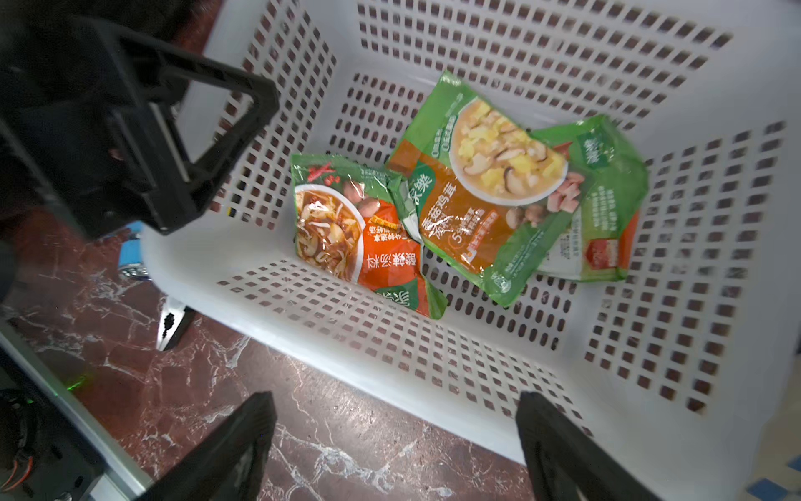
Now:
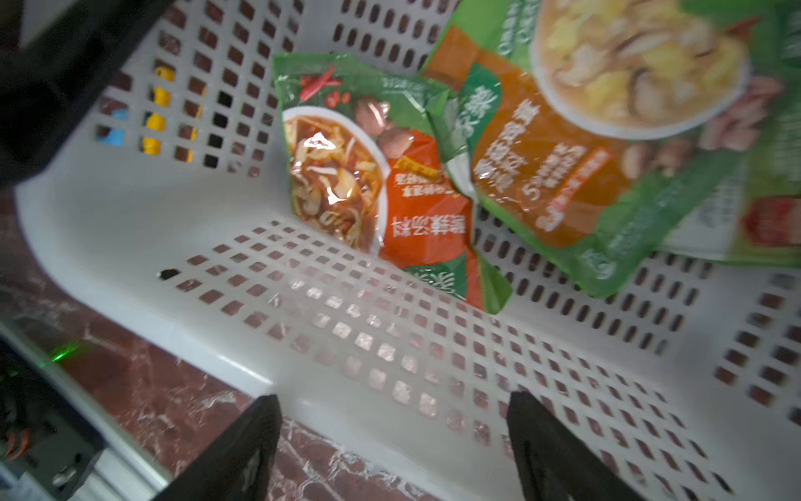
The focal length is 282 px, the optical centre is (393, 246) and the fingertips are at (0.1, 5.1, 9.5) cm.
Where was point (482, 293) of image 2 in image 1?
[428, 305]
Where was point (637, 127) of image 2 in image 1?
[511, 198]
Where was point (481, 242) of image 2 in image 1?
[429, 273]
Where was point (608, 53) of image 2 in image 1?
[491, 158]
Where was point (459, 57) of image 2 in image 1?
[409, 156]
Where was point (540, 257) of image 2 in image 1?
[468, 283]
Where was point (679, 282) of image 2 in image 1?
[558, 297]
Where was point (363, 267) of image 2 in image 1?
[347, 290]
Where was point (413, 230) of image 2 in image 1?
[381, 263]
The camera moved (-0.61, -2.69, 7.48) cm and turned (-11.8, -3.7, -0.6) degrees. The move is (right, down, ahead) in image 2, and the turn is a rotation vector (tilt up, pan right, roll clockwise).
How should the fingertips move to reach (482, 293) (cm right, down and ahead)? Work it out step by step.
In image 1: (428, 305)
Lens distortion: small
Corrected for the turn = (428, 305) rotated by (11.8, 3.7, 0.6) degrees = (445, 247)
Parallax in y = 247 - 293 = -46 px
Pixels from centre = 247 - 246 = 1 px
Depth = (focal length · move down - pixels from centre · move ahead) / parallax = (282 · (-2.69) - 1 · 7.48) / (-46) = (-758.58 - 7.48) / (-46) = -766.06 / (-46) = 16.7 cm
Right of the camera ≈ 5.3 cm
Down from the camera ≈ 2.6 cm
Offset = (right, down, depth) - fingertips = (5.3, 2.6, 16.7) - (0.1, 5.1, 9.5) = (5.2, -2.5, 7.2) cm
Is that point where the fingertips would close? no
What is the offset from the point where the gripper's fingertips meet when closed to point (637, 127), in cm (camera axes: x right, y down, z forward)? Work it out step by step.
In image 1: (511, 198)
Lens distortion: small
Corrected for the turn = (511, 198) rotated by (11.8, 3.7, 0.6) degrees = (542, 134)
Parallax in x = 542 - 637 = -95 px
Pixels from centre = 542 - 393 = 149 px
Depth = (focal length · move right - pixels from centre · move ahead) / parallax = (282 · (-0.61) - 149 · 7.48) / (-95) = (-172.02 - 1114.52) / (-95) = -1286.54 / (-95) = 13.5 cm
Right of the camera ≈ 11.7 cm
Down from the camera ≈ -5.3 cm
Offset = (right, down, depth) - fingertips = (11.7, -5.3, 13.5) - (0.1, 5.1, 9.5) = (11.6, -10.4, 4.0) cm
Is that point where the fingertips would close? no
